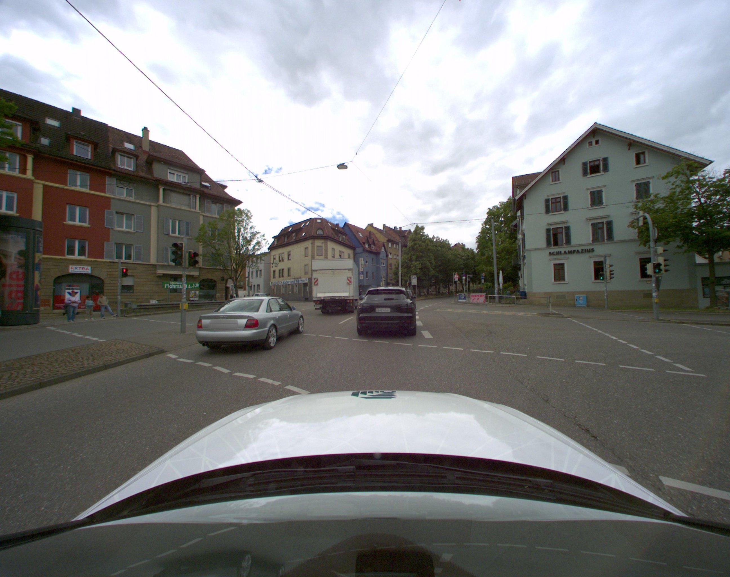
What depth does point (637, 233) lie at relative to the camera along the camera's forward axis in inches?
934

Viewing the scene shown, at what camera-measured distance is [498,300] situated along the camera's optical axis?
97.1 feet

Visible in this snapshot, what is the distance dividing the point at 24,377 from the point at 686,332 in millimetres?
17597

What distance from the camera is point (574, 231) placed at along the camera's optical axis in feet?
85.5

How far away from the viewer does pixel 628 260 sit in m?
24.0

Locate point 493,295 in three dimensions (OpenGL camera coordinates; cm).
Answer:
(1230, -84, -2729)

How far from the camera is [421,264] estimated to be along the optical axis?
4589 cm

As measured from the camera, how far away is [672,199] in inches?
737

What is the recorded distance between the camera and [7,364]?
16.9 ft

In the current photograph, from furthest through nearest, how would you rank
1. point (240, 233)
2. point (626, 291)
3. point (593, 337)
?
point (240, 233)
point (626, 291)
point (593, 337)

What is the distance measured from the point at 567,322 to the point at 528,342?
21.7 ft

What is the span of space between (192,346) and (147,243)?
100.0 feet

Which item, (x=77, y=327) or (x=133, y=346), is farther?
(x=77, y=327)

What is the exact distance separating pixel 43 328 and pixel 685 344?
23288 millimetres

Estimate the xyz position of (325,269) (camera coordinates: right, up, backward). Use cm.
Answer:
(-273, 105, -1674)

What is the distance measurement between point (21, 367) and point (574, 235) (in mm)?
33995

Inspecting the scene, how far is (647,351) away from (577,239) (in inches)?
949

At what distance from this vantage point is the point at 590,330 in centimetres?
985

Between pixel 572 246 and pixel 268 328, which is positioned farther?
pixel 572 246

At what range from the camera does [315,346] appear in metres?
7.45

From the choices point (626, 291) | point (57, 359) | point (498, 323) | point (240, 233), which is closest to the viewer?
point (57, 359)

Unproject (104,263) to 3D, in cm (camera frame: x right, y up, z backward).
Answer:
(-2654, 229, -2732)
